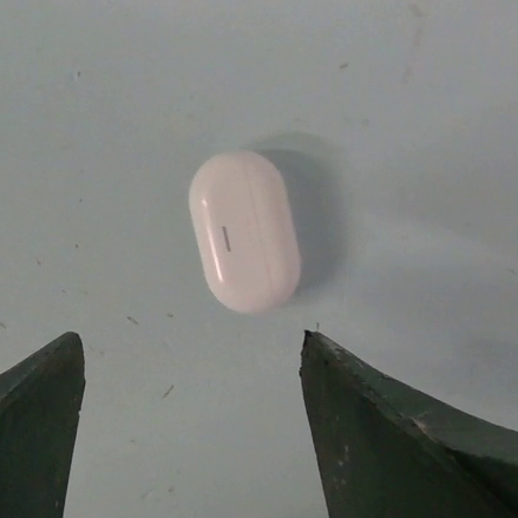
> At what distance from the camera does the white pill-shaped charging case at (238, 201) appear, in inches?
8.0
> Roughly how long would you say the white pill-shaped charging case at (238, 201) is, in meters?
0.065
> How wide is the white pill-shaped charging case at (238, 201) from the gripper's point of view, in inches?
1.5
